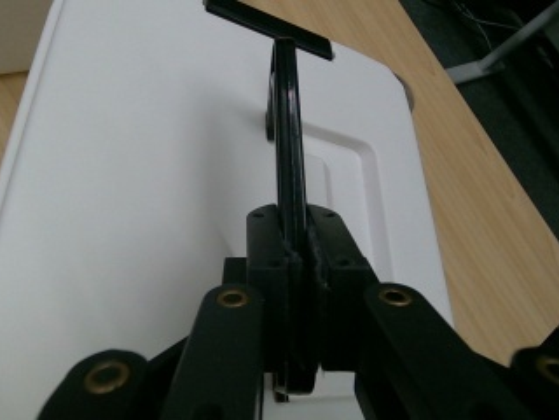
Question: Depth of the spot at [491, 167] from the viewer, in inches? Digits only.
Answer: 15.0

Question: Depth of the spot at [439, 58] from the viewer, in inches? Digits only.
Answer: 58.4

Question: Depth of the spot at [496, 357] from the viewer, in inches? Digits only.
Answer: 12.1

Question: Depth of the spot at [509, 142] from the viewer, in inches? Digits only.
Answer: 58.7

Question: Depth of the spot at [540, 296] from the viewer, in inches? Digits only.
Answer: 13.7

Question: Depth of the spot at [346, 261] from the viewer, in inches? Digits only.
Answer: 3.2

